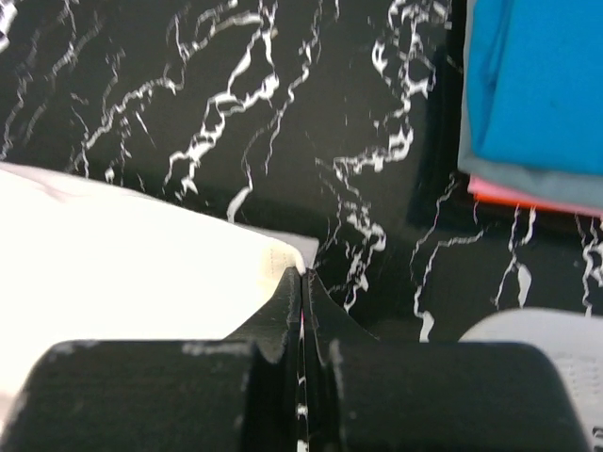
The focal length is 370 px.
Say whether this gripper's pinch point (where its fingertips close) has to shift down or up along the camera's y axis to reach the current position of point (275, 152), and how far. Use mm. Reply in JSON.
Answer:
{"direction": "up", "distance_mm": 75}

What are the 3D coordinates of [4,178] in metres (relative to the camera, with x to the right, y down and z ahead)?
(-0.190, -0.033, 0.231)

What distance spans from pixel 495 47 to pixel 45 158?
30.2 cm

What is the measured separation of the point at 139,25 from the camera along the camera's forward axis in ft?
0.948

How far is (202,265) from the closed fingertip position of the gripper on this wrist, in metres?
0.085

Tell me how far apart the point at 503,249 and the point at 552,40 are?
0.126m

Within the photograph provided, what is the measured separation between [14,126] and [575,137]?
35.8 cm

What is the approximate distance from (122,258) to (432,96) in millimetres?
244

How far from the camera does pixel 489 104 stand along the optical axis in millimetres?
201

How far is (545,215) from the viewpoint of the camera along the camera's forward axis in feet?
0.830

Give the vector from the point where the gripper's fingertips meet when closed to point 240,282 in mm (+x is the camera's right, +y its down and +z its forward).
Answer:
(-34, 10, 57)

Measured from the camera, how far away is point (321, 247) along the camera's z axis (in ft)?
0.807

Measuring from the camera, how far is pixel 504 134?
0.609 ft

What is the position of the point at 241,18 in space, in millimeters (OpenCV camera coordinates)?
(-51, -169, 292)

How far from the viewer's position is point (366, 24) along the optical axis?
0.292 m

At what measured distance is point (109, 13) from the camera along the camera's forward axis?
11.47 inches

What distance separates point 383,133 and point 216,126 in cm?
12.2

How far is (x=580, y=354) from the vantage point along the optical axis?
8.96 inches

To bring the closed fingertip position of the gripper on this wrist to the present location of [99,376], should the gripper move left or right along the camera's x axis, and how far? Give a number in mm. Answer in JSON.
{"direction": "left", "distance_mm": 17}

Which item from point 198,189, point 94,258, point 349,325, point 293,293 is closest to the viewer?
point 349,325

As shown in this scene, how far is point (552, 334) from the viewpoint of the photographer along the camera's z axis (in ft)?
0.759

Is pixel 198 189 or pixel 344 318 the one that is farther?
pixel 198 189

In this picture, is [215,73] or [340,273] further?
[215,73]

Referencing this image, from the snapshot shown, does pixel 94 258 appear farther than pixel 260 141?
No

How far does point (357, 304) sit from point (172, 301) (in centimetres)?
11.5

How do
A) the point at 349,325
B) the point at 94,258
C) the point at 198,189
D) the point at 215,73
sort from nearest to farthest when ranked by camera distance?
the point at 349,325 < the point at 94,258 < the point at 198,189 < the point at 215,73

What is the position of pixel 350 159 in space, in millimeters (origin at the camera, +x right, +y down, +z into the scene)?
(32, -50, 262)
